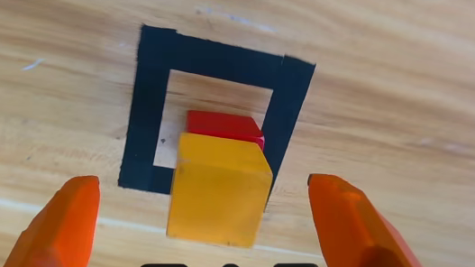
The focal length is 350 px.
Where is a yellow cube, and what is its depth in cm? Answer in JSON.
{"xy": [222, 179], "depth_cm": 14.8}
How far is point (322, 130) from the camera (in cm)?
22.2
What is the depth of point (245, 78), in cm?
20.9
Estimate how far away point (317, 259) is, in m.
0.264
